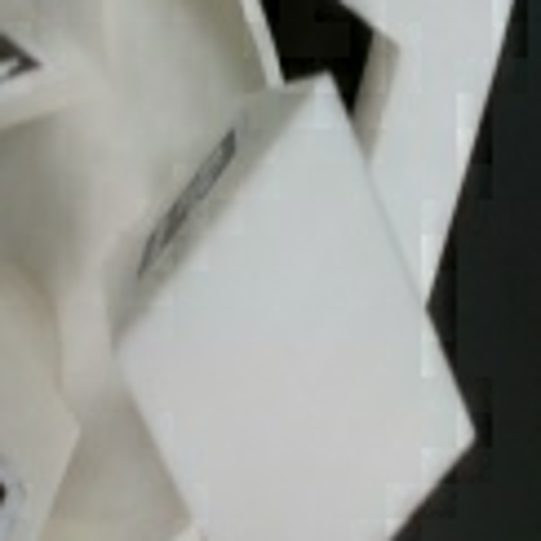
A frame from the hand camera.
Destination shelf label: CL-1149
(1) How far would I have to move to get from the spot at (x=161, y=19) to the surface at (x=82, y=28) in a straight line? Reply in plain English.
Solution: Around 4.2 centimetres, point to point.
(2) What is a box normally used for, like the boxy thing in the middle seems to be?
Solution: A box is normally used to hold, store or ship things.
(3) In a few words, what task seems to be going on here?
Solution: Unclear from this photo
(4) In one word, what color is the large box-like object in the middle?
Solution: White
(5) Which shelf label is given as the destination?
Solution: The destination shelf label is CL-1149.
